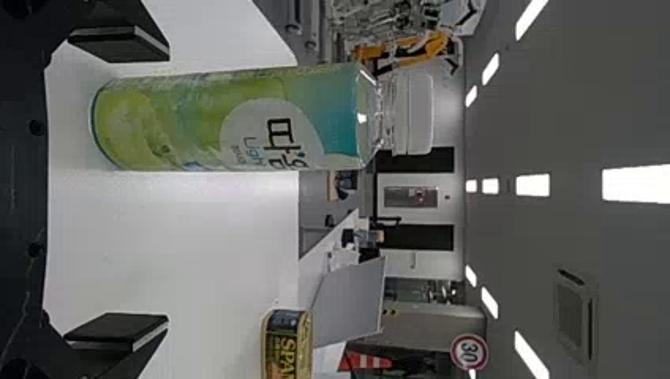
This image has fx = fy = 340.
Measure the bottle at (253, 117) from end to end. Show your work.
True size ≈ 16.6 cm
Edges: (90, 119), (375, 116)
Apparent size = √((375 - 90)² + (119 - 116)²) = 285 px
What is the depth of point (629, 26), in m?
2.83
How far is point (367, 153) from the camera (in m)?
0.18
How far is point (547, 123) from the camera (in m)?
4.35
